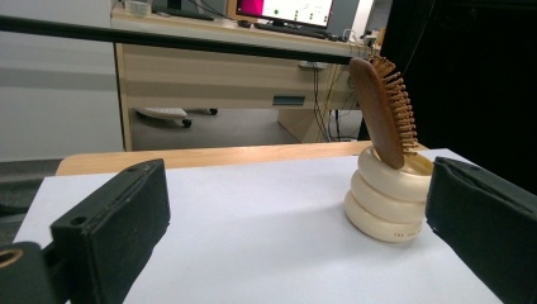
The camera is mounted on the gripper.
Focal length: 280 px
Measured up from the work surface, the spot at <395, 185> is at 84 mm.
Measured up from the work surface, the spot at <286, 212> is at 0 mm.
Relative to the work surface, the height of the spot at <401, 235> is 19 mm.
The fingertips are 178 mm off the work surface.
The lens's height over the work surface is 234 mm.
